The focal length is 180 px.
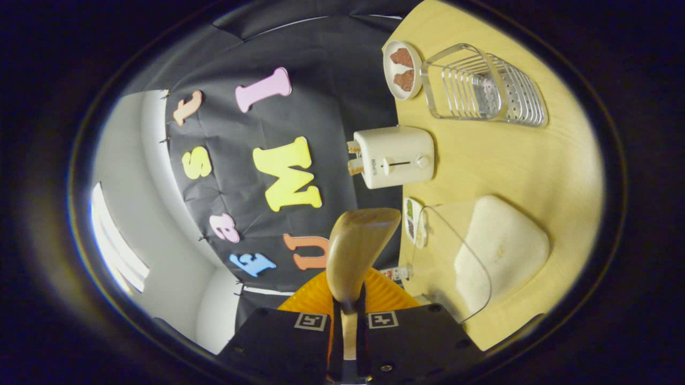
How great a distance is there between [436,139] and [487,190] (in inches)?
7.33

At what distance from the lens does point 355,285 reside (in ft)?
0.270

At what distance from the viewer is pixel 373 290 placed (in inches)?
3.57

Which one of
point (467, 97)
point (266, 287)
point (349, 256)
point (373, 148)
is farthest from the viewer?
point (266, 287)

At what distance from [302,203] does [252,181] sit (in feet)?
0.989

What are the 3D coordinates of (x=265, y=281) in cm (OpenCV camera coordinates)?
(-60.0, 72.9, 103.8)

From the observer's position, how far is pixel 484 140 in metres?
0.184

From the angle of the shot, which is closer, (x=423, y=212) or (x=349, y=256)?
(x=349, y=256)

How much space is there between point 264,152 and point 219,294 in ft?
4.970

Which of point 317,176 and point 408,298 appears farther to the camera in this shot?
point 317,176

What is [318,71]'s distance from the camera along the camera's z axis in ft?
1.653

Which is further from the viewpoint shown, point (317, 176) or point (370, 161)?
point (317, 176)

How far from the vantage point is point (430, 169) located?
0.344 meters

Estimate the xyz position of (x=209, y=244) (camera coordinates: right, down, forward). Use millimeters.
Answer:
(-1073, 434, 986)

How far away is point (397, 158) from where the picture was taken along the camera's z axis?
1.065ft

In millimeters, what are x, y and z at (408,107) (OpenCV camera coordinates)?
(188, -298, 412)

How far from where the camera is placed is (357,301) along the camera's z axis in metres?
0.083

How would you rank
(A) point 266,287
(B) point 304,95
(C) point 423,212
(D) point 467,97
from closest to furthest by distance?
1. (D) point 467,97
2. (C) point 423,212
3. (B) point 304,95
4. (A) point 266,287

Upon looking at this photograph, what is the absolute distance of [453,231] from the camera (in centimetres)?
33.0

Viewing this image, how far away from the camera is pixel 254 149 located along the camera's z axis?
0.704 metres

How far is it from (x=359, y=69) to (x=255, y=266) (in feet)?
4.705

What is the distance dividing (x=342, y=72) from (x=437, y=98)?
0.454 m

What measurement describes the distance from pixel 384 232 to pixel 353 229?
1.5 cm
